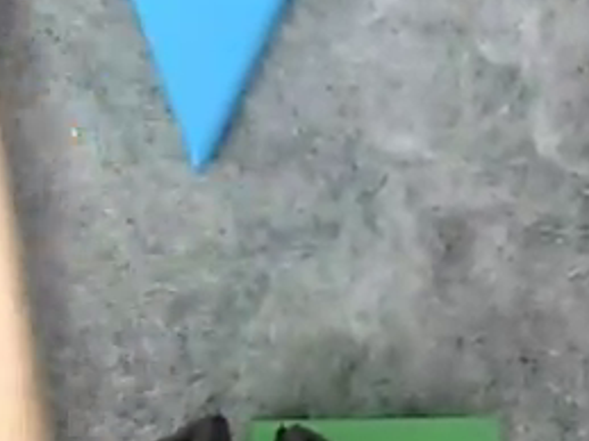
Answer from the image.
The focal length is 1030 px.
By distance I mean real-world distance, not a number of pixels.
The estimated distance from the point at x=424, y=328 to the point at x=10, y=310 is 6.1 centimetres.
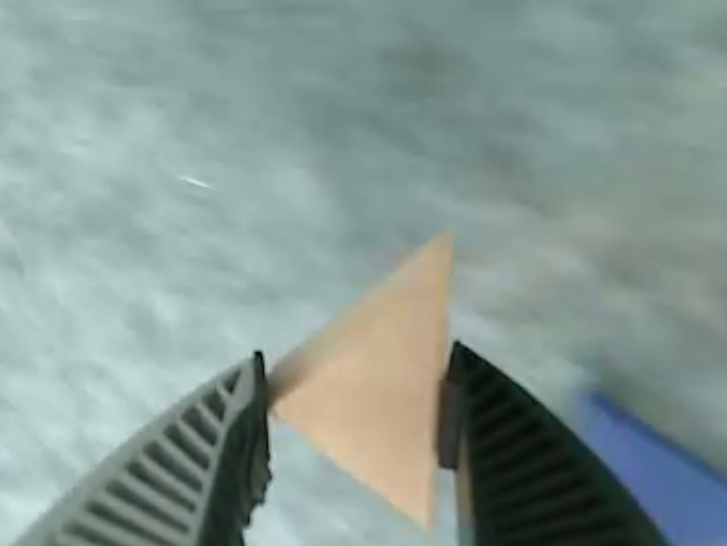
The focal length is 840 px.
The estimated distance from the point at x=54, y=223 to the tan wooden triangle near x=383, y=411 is 7.5 centimetres.
